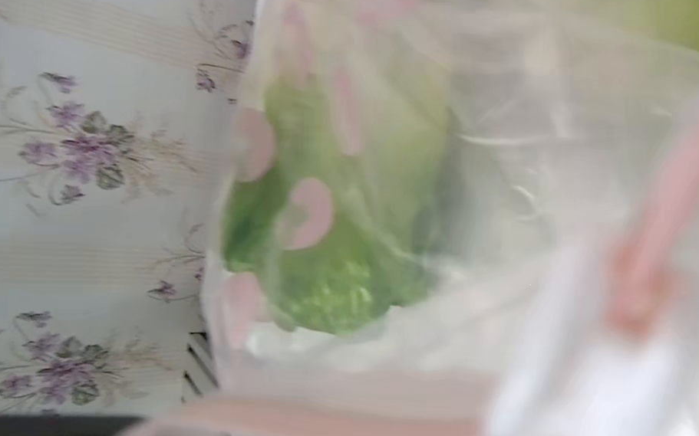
Prompt: Estimate the distance from the camera to point x=100, y=314. Answer in cm.
Response: ~62.5 centimeters

Prompt: Estimate the distance from the camera to point x=159, y=145. Answer in cm.
Response: ~62.2 centimeters

Prompt: Estimate the distance from the camera to point x=151, y=364. Answer in cm.
Response: ~65.5 centimeters

Prompt: Estimate the distance from the camera to point x=221, y=78. Answer in cm.
Response: ~63.5 centimeters

Prompt: Estimate the distance from the camera to point x=33, y=103. Answer in cm.
Response: ~57.2 centimeters

Prompt: Estimate the distance from the camera to point x=174, y=284. Answer in cm.
Response: ~65.2 centimeters

Prompt: how far between point x=159, y=145 and point x=174, y=284
Answer in cm.
Response: ~14.2 centimeters

